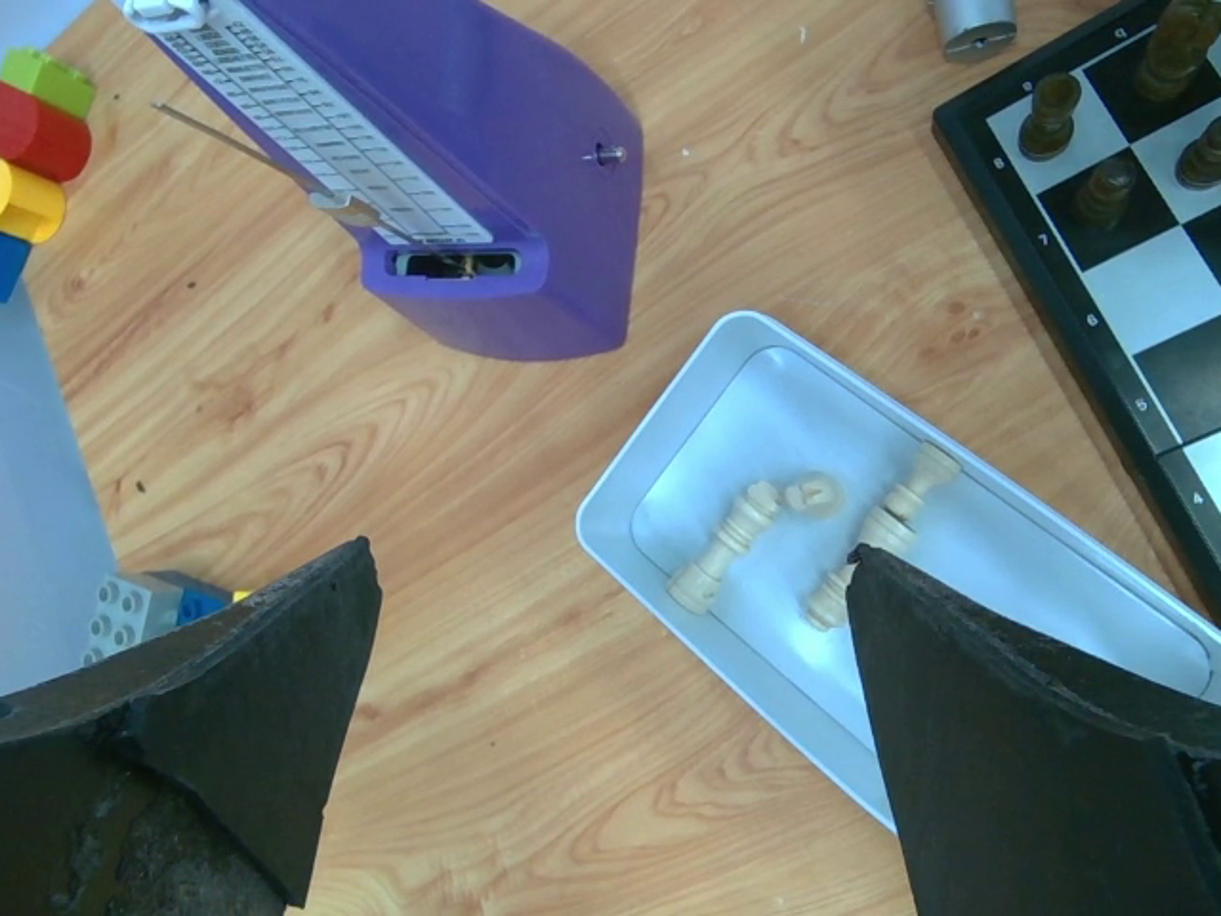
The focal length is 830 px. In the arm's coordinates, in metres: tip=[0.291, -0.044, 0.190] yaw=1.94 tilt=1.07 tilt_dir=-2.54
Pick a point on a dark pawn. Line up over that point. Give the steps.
Dark pawn: at (1208, 161)
Spot straight below the gripper: (790, 570)
Offset right in the picture ≈ 0.136 m
Offset up in the picture ≈ 0.124 m
Picture right, in the arm's axes = (cos(yaw), sin(yaw)) = (cos(1.94), sin(1.94)) = (-0.361, 0.933)
Picture up, in the arm's axes = (-sin(yaw), cos(yaw)) = (-0.933, -0.361)
Move = offset right · picture right + offset up · picture up = 0.136 · (-0.361, 0.933) + 0.124 · (-0.933, -0.361) = (-0.165, 0.082) m
Goal = tip + move = (0.291, -0.044) + (-0.165, 0.082) = (0.126, 0.038) m
Distance to move = √((-0.165)² + 0.082²) = 0.184 m
Already lined up (within 0.02 m)? 0.184 ≥ 0.02, so no
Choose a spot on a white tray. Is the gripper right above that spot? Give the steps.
White tray: at (764, 415)
Spot straight below the gripper: (790, 570)
Offset right in the picture ≈ -0.008 m
Offset up in the picture ≈ 0.059 m
Picture right, in the arm's axes = (cos(yaw), sin(yaw)) = (cos(1.94), sin(1.94)) = (-0.361, 0.933)
Picture up, in the arm's axes = (-sin(yaw), cos(yaw)) = (-0.933, -0.361)
Move = offset right · picture right + offset up · picture up = -0.008 · (-0.361, 0.933) + 0.059 · (-0.933, -0.361) = (-0.052, -0.029) m
Goal = tip + move = (0.291, -0.044) + (-0.052, -0.029) = (0.239, -0.073) m
Distance to move = √((-0.052)² + (-0.029)²) = 0.060 m
Lined up (within 0.02 m)? 0.060 ≥ 0.02, so no
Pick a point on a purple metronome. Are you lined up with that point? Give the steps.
Purple metronome: at (451, 134)
Spot straight below the gripper: (790, 570)
Offset right in the picture ≈ -0.073 m
Offset up in the picture ≈ 0.125 m
Picture right, in the arm's axes = (cos(yaw), sin(yaw)) = (cos(1.94), sin(1.94)) = (-0.361, 0.933)
Picture up, in the arm's axes = (-sin(yaw), cos(yaw)) = (-0.933, -0.361)
Move = offset right · picture right + offset up · picture up = -0.073 · (-0.361, 0.933) + 0.125 · (-0.933, -0.361) = (-0.090, -0.113) m
Goal = tip + move = (0.291, -0.044) + (-0.090, -0.113) = (0.201, -0.157) m
Distance to move = √((-0.090)² + (-0.113)²) = 0.144 m
Lined up (within 0.02 m)? 0.144 ≥ 0.02, so no
